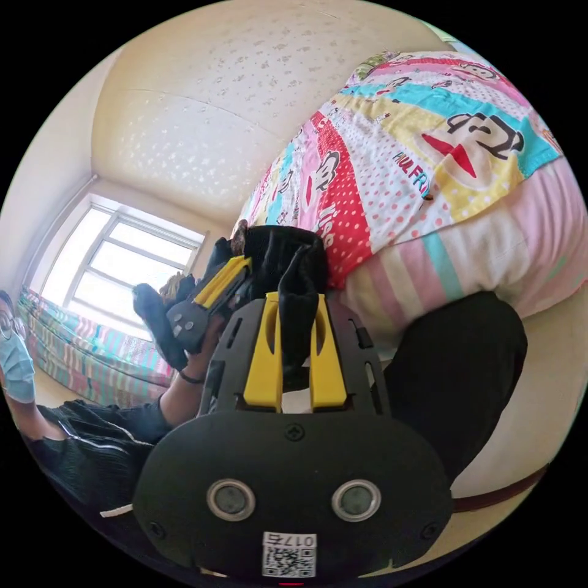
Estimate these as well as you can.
the point at (369, 285) camera depth - 214 mm
farther target (the point at (404, 257), the point at (163, 379)) - The point at (163, 379)
closer to camera (the point at (376, 327) vs the point at (307, 215)) - The point at (376, 327)
the point at (357, 225) camera depth - 240 mm
